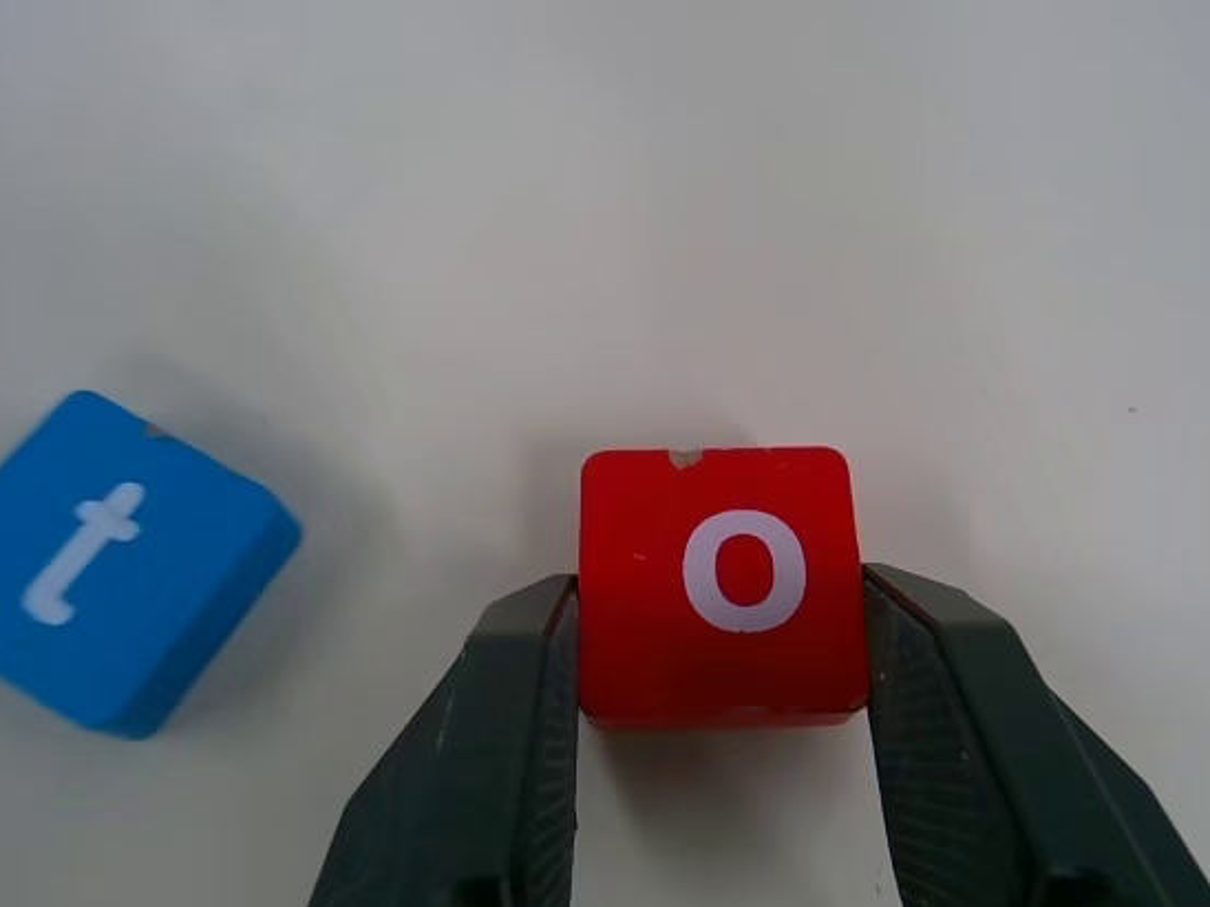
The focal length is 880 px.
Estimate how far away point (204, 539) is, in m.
0.097
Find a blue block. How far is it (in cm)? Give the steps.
Pixel: (129, 550)
Endpoints: (26, 691), (184, 444)
Apparent size = sqrt((184 - 26)^2 + (691 - 444)^2) = 293 px
True size: about 3.0 cm
Depth = focal length * true size / apparent size = 880 * 3.0 / 293 = 9.0 cm
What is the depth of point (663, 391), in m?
0.122
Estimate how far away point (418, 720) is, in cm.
7.0
